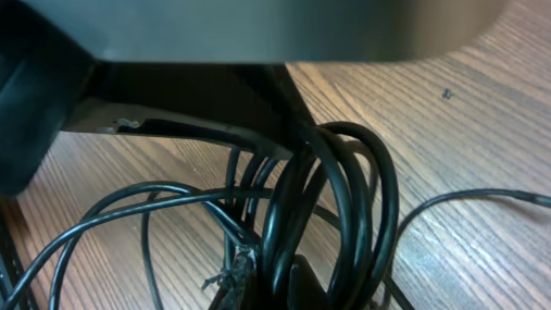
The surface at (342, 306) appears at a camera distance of 3.8 inches.
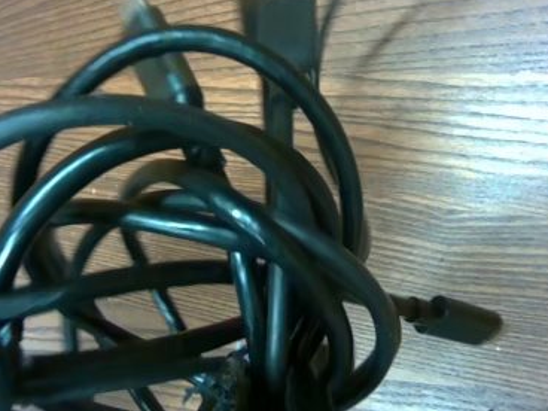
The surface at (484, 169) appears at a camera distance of 9.9 inches.
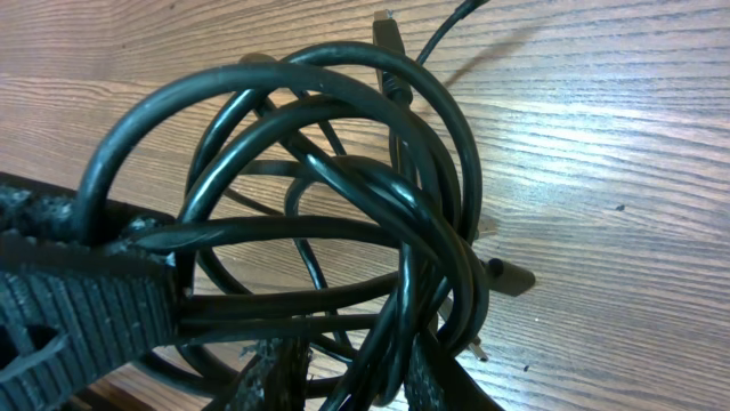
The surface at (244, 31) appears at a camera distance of 13.7 inches.
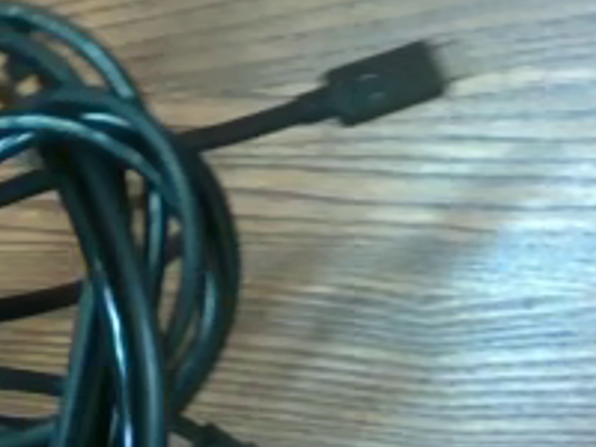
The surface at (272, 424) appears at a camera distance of 13.3 inches.
